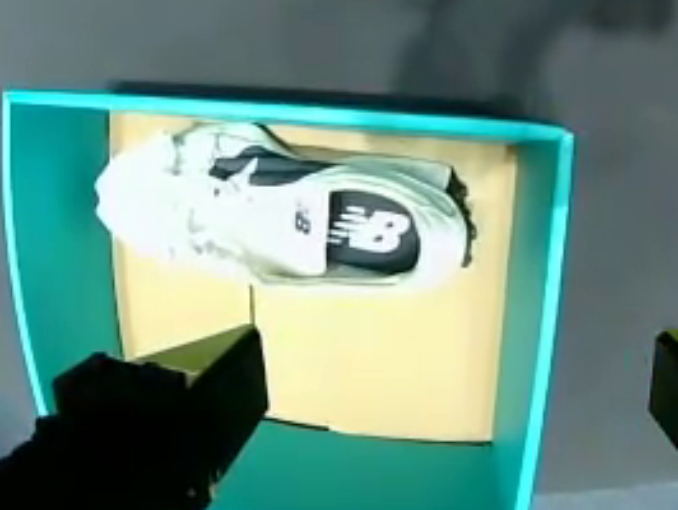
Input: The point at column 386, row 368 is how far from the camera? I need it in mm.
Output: 457
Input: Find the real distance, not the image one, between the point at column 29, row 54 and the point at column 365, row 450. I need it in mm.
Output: 489
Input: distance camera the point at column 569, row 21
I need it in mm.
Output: 359
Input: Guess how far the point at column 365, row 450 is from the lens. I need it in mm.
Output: 459
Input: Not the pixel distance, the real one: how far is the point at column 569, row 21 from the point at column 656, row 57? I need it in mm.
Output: 79
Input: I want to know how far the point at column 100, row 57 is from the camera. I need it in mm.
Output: 442
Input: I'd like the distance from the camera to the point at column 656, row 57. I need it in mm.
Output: 352
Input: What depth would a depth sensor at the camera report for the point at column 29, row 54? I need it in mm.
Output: 459
